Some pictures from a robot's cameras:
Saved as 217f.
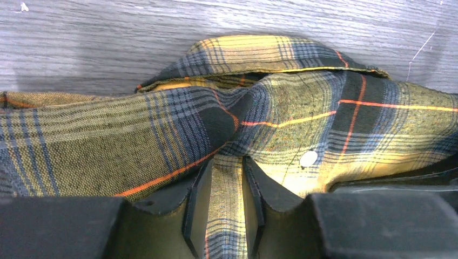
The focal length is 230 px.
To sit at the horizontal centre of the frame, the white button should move left.
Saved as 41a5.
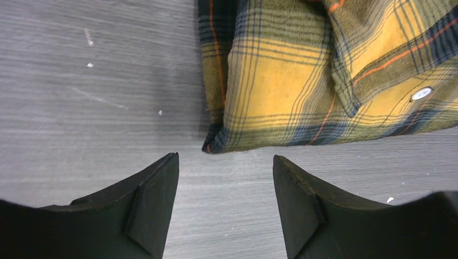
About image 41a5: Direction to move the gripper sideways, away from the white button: left.
